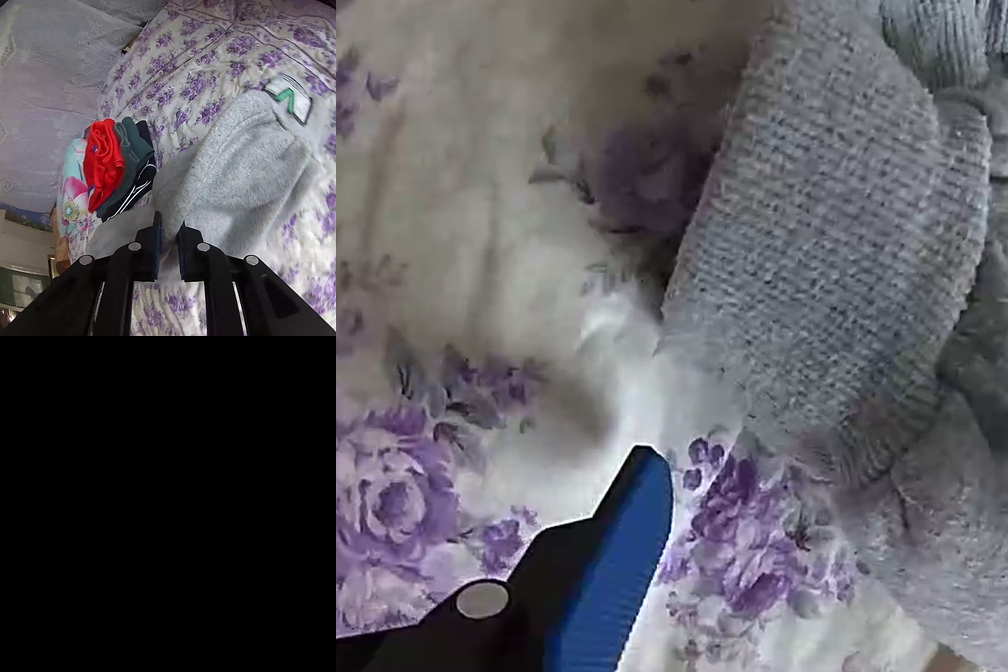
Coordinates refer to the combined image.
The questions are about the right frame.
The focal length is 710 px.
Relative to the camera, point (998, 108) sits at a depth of 118mm.
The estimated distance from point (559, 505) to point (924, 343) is 73mm.
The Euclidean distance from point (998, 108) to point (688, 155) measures 59mm.
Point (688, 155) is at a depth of 128mm.
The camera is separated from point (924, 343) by 109mm.
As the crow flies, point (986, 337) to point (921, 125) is 37mm.
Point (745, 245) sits 110mm from the camera.
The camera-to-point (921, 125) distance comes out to 101mm.
